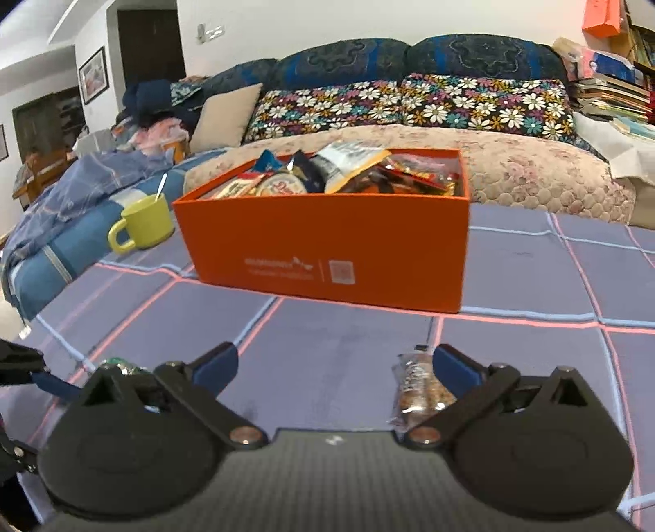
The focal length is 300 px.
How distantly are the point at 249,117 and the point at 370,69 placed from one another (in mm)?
658

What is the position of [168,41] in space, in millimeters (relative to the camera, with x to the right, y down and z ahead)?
(-1529, -2094, 1856)

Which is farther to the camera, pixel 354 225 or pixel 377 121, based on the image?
pixel 377 121

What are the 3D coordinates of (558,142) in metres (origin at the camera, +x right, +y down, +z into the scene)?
(0.817, -0.480, 0.835)

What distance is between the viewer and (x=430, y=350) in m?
0.217

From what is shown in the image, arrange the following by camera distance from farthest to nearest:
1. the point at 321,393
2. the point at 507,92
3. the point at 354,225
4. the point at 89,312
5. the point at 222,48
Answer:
the point at 222,48 > the point at 507,92 > the point at 89,312 > the point at 354,225 > the point at 321,393

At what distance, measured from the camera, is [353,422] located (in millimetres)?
178

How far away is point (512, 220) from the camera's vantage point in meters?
0.369

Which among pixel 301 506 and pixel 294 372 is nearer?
pixel 301 506

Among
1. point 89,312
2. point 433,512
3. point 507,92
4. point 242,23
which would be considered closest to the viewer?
point 433,512

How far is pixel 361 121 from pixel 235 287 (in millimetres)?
1081

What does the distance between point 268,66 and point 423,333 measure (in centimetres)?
180.8

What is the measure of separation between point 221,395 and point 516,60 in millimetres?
1587

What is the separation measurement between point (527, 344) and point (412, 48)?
150.3 centimetres

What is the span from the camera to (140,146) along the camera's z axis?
1.340 metres

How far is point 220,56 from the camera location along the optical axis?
167.0cm

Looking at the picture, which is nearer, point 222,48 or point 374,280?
point 374,280

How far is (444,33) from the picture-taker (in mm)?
1142

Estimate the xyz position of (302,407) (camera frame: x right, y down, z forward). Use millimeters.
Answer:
(-23, 91, 191)

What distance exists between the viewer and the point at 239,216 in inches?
10.28

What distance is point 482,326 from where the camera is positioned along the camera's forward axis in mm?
228

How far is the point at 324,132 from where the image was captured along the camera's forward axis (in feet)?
3.657

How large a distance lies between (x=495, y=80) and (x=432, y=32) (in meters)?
0.463
